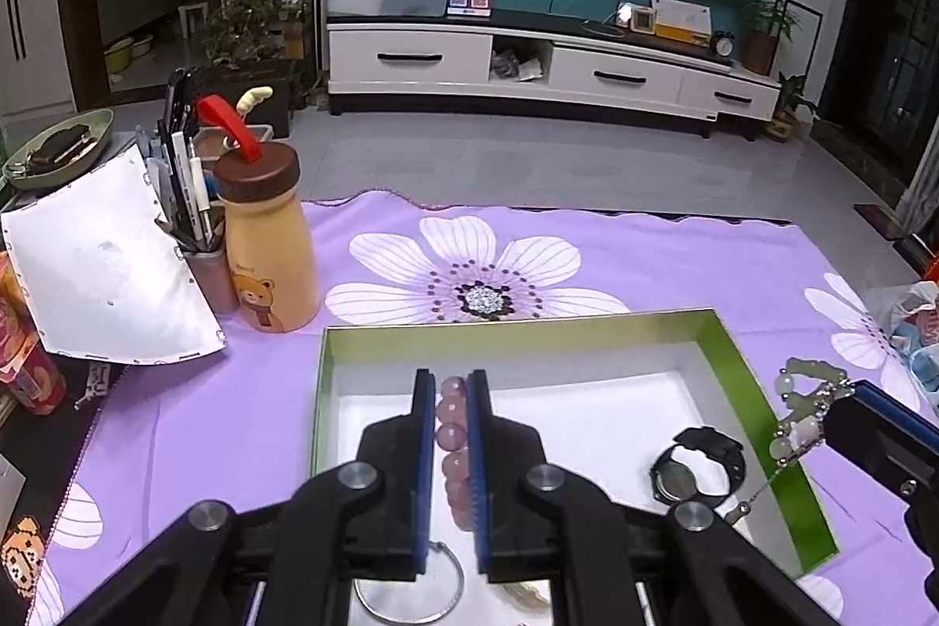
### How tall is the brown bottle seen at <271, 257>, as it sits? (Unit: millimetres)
I'd say 138 mm.

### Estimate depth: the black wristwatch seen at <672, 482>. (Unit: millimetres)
274 mm, roughly.

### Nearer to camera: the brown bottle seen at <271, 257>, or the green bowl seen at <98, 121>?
Closer: the brown bottle

